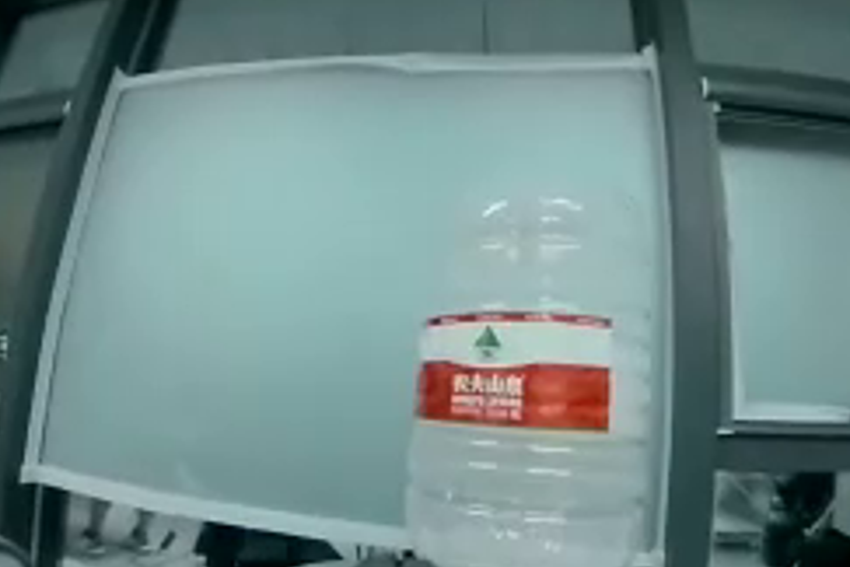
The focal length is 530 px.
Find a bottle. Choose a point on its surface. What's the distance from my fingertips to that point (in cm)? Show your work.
Where the fingertips would meet: at (367, 552), depth ≈ 10.7 cm
Bottle: at (526, 467), depth ≈ 42.0 cm
Ahead = object depth − fingertip depth = 42.0 − 10.7 = 31.3 cm
Right of the fingertips ≈ 11.2 cm
Down from the fingertips ≈ 8.2 cm
Total distance = √(ahead² + right² + down²) = √(31.3² + 11.2² + 8.2²) = 34.2 cm
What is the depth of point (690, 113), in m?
1.073
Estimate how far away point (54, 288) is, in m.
1.357
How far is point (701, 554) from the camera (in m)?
0.902
